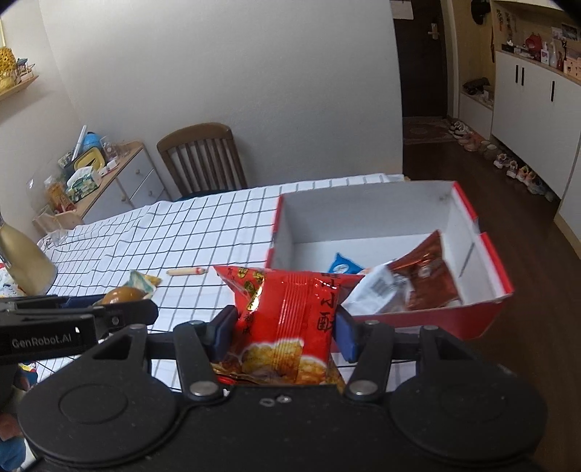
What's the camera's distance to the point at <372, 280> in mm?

About 330 mm from the camera.

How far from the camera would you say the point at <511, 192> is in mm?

I'd say 1468 mm.

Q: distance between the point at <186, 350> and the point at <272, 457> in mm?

I'd say 47 mm.

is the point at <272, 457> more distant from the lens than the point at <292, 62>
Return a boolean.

false

